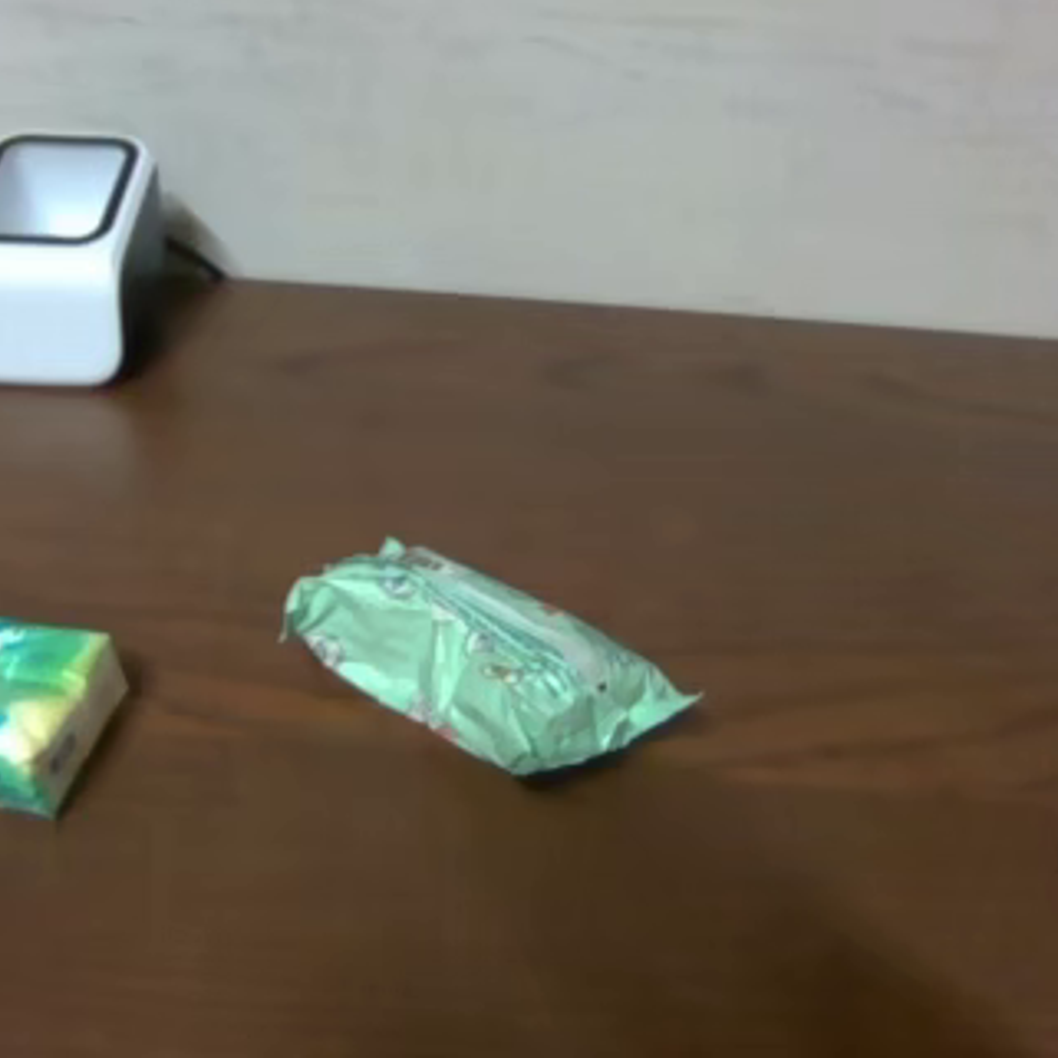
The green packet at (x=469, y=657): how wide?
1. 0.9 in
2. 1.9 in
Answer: 2
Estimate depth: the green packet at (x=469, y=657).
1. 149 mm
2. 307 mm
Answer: 2
